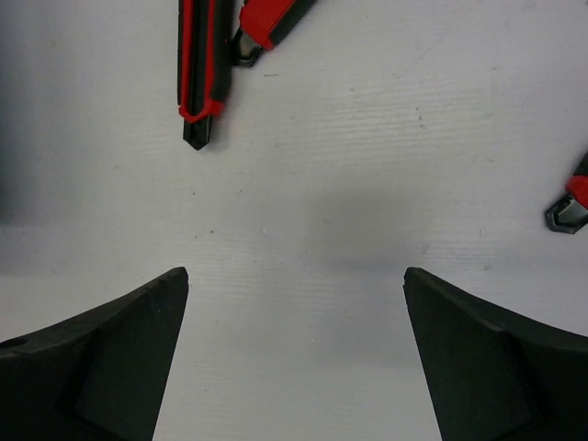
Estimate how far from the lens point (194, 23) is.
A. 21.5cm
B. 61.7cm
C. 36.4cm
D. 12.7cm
A
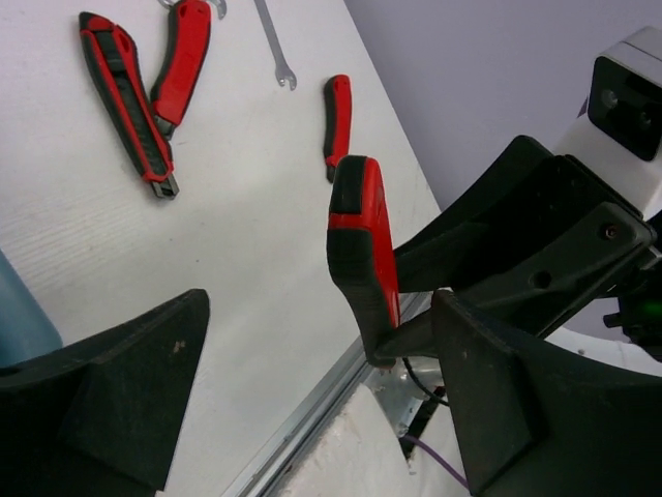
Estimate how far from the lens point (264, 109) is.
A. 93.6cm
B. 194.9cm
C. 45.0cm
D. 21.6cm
C
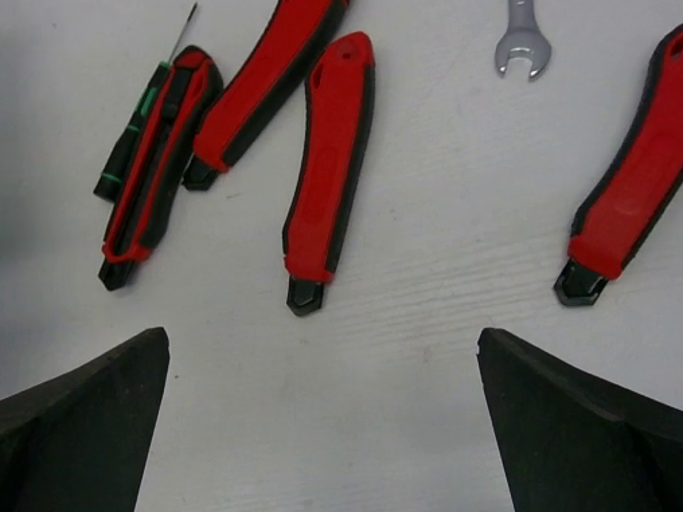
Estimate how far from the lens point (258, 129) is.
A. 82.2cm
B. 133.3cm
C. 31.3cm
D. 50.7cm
C
